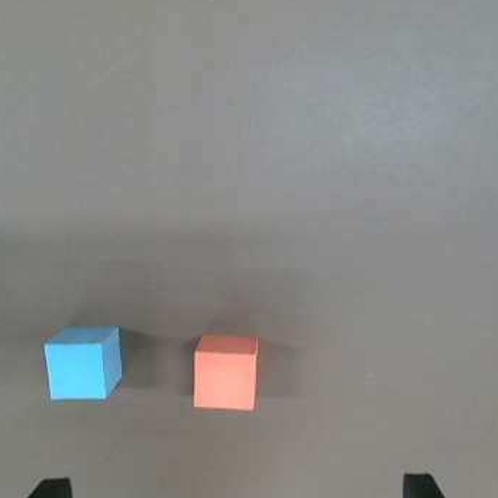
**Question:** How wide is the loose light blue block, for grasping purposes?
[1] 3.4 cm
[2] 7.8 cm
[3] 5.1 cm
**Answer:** 2

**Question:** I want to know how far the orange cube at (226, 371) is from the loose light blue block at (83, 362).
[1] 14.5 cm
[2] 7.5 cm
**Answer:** 1

